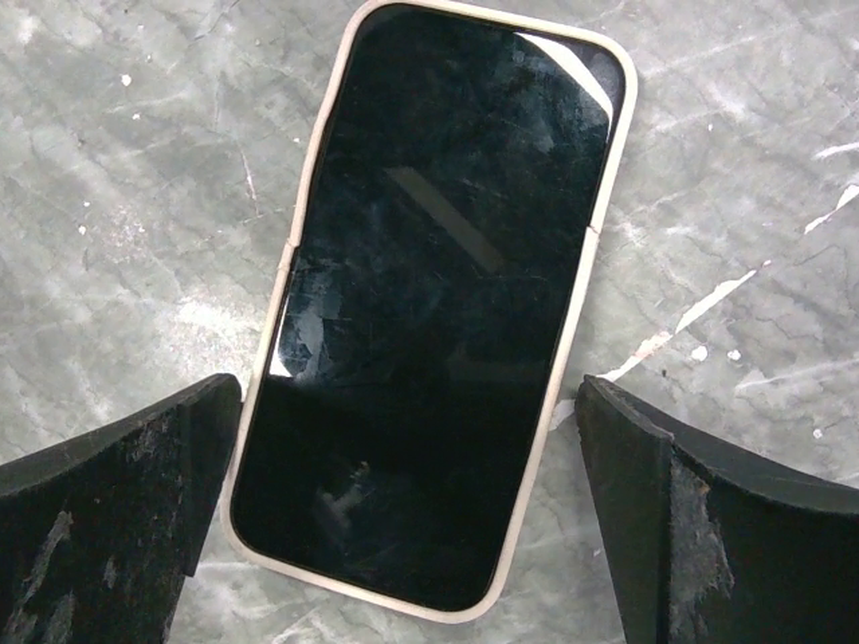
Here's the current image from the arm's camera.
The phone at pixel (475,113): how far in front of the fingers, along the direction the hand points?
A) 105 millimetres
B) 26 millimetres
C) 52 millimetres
C
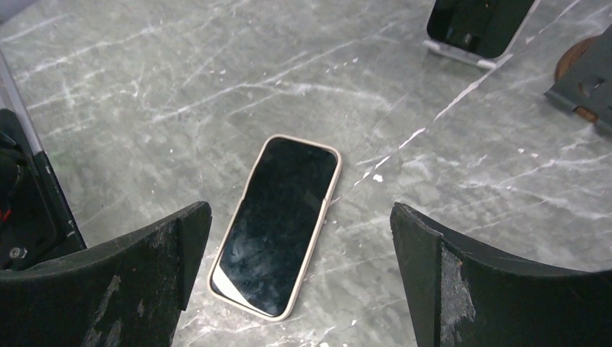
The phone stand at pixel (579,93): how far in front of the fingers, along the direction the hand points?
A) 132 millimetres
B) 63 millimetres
A
